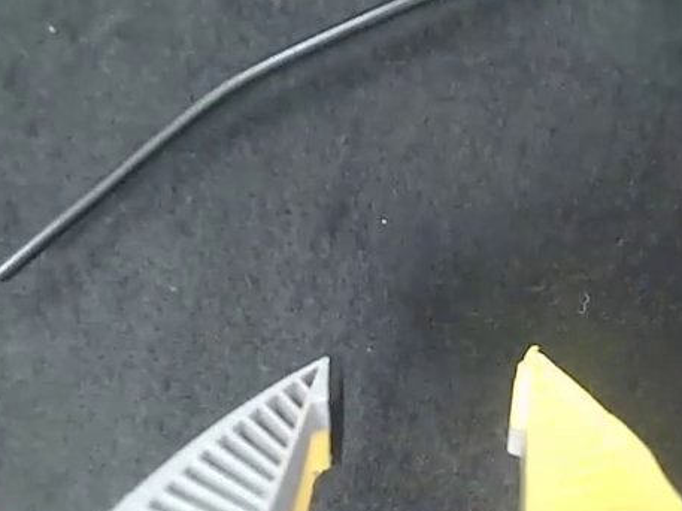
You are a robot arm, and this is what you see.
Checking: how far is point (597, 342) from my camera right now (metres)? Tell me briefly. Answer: Close to 0.141 metres.
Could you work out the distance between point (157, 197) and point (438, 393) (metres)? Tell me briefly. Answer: ~0.072 metres
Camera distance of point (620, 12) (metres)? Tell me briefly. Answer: Estimated at 0.130 metres.
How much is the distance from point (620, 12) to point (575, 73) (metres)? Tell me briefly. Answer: About 0.014 metres apart.
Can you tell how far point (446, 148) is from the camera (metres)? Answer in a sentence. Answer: It's 0.136 metres away.
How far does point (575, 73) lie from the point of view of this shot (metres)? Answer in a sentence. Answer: I'd estimate 0.132 metres.
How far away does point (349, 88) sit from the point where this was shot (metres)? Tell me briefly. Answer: 0.135 metres or so.
